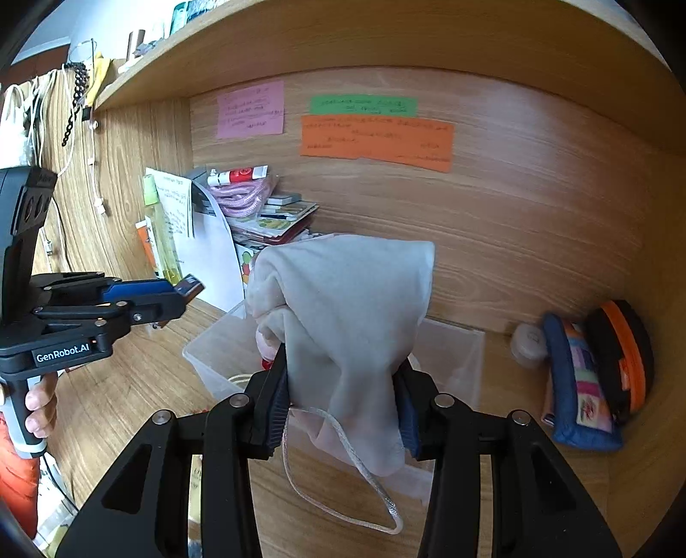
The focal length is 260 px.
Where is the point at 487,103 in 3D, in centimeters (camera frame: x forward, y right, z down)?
(21.3, 16.9, -20.7)

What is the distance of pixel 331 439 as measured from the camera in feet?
0.340

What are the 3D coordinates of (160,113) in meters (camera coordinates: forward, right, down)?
(0.317, -0.317, -0.306)

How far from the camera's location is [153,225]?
1.032 feet

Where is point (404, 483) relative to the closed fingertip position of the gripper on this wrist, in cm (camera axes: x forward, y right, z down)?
(2.4, 4.8, 11.2)

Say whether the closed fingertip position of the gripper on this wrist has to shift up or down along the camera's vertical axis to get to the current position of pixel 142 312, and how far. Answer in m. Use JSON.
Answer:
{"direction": "up", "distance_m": 0.020}

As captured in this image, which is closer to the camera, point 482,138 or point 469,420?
point 469,420

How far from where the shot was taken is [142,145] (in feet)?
1.032

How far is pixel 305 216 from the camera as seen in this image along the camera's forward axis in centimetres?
36.9

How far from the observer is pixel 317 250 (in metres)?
0.116

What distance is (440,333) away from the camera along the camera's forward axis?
25.7 centimetres

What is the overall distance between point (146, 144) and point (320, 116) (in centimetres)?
30.9

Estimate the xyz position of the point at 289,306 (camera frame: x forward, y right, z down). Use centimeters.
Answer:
(10.9, -2.1, 0.9)

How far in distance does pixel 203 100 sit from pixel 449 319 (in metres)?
0.570

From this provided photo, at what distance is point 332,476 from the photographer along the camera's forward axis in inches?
7.47

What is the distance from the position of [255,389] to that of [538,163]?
34.5 centimetres

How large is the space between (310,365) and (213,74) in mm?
376

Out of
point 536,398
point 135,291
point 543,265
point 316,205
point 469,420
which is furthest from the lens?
point 316,205

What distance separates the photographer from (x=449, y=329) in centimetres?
25.0

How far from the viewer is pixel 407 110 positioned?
26.0cm

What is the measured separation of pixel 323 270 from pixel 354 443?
0.076 meters

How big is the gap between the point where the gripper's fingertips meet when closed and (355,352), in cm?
3.9

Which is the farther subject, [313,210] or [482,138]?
[313,210]

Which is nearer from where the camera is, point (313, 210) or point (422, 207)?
point (422, 207)

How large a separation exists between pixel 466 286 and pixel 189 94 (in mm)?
557

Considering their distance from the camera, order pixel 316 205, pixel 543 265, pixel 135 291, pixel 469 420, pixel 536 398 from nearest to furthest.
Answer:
pixel 469 420, pixel 135 291, pixel 536 398, pixel 543 265, pixel 316 205

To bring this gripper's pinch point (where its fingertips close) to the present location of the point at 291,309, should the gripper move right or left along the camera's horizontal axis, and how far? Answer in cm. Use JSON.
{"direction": "left", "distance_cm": 2.0}
